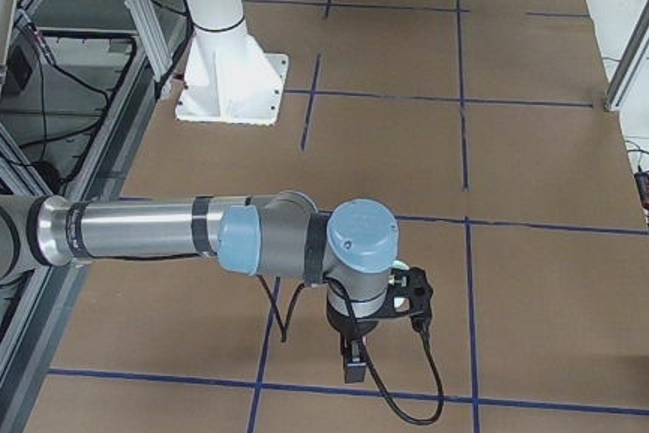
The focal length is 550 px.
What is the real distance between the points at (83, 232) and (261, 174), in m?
0.631
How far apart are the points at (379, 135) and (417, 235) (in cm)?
31.8
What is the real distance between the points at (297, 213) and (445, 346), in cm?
56.8
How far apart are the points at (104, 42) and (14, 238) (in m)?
2.469
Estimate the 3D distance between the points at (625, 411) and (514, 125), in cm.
73.5
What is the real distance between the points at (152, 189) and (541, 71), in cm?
107.7
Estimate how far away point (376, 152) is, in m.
1.360
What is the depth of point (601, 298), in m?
1.130
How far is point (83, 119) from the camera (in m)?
2.449
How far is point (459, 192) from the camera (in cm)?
129.2
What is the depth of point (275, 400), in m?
1.006
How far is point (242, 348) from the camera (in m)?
1.069
